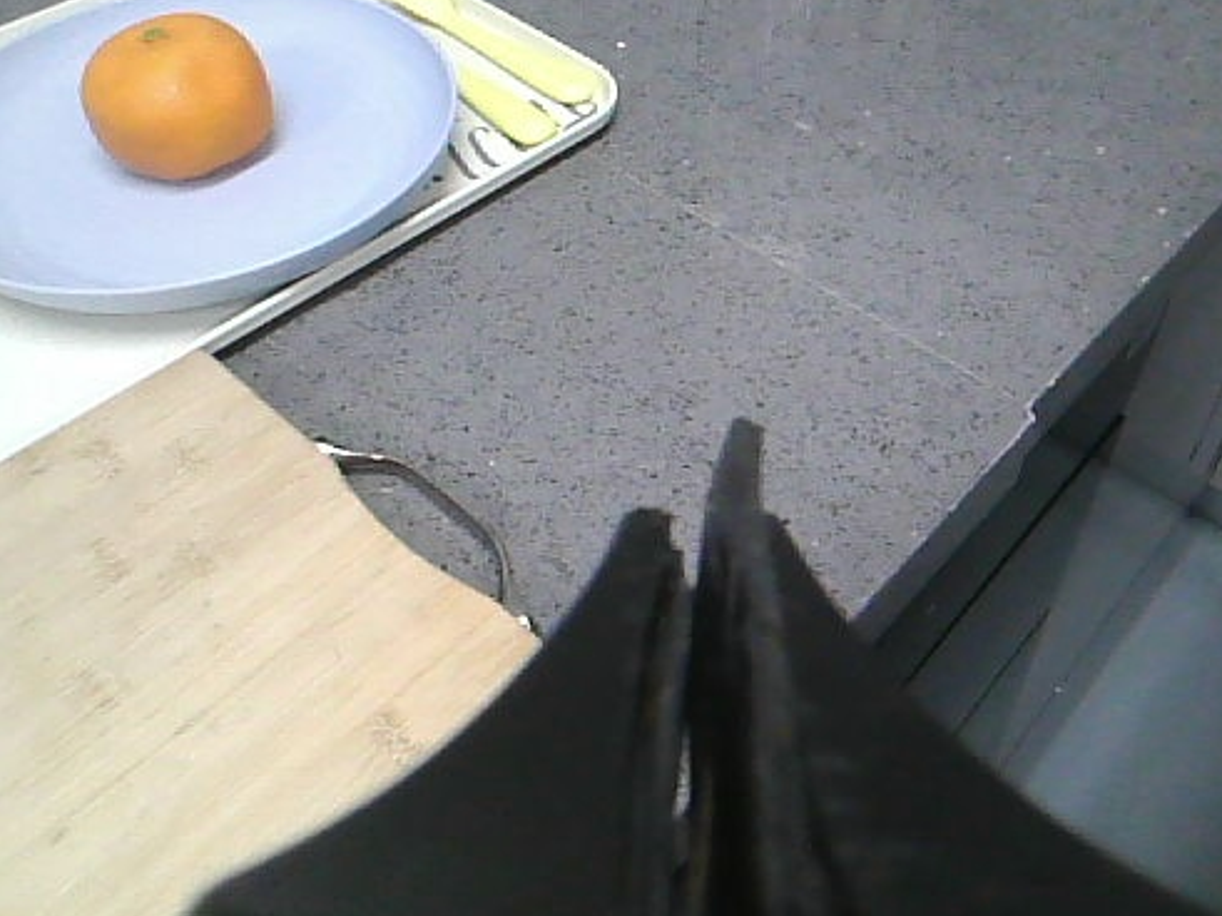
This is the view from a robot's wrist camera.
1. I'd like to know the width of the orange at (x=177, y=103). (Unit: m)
0.070 m.
